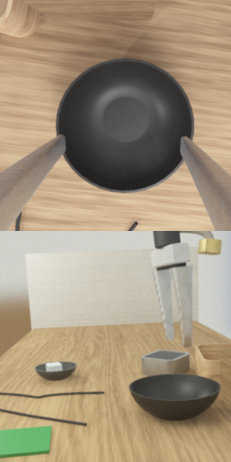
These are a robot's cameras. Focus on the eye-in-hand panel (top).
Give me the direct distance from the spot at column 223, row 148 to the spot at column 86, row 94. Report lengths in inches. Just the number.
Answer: 8.0
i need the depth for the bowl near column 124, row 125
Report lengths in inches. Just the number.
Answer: 10.7
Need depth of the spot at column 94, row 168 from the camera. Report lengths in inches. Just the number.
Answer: 10.0
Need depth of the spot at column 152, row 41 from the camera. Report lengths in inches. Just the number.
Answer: 9.8
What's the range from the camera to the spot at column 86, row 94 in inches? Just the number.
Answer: 9.8
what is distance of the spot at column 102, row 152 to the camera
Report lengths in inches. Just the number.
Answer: 10.7
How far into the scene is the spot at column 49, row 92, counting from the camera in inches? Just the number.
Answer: 10.7
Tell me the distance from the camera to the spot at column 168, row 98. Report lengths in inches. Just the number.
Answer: 9.5
